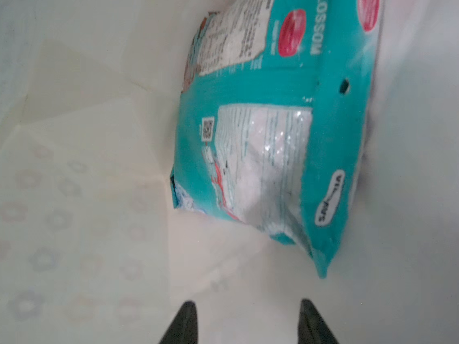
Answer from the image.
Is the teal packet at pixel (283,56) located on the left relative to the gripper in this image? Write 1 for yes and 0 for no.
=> 0
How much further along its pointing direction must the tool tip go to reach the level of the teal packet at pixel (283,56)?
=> Still 2.5 in.
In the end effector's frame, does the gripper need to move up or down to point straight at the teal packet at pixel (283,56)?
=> The gripper should go up.
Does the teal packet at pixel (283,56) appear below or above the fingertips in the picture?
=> The teal packet at pixel (283,56) appears above the fingertips in the picture.
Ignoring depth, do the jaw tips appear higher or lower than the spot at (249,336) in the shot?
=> In the shot, the jaw tips appear higher than the spot at (249,336).
